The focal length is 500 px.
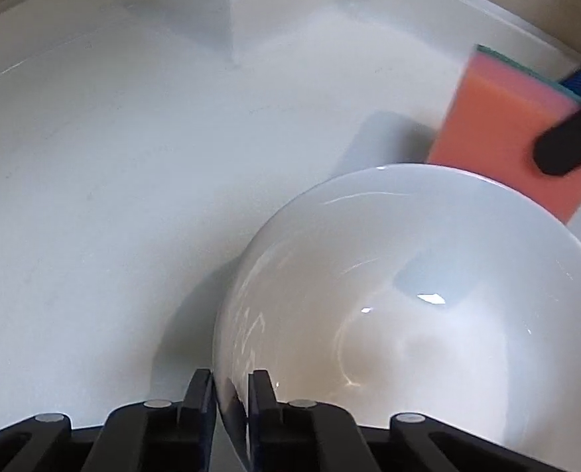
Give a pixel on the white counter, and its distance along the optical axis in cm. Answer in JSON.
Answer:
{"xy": [34, 179], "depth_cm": 28.4}

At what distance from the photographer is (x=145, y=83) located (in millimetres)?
345

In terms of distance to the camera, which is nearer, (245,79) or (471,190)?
(471,190)

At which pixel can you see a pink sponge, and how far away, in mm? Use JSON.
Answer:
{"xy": [499, 132], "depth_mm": 187}

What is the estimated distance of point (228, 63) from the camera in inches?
14.26

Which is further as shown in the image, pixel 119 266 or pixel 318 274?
pixel 119 266

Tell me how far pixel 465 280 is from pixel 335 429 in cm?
12.7

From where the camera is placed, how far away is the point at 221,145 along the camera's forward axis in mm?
307

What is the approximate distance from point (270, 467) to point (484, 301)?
0.135m

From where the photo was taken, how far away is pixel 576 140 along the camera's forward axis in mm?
164

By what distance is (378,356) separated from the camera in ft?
0.667

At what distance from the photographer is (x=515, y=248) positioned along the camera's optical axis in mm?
182

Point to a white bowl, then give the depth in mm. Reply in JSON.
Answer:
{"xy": [434, 311], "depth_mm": 211}

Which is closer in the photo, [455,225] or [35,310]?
[455,225]

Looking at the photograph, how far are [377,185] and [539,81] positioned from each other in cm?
8.5

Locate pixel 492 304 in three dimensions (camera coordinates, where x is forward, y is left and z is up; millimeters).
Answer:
(201, -88, -28)

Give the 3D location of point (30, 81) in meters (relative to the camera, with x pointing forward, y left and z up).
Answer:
(0.347, 0.205, 0.127)

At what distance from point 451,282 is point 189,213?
0.147m

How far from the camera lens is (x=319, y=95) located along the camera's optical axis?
1.121 feet

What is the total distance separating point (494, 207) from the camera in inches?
7.16
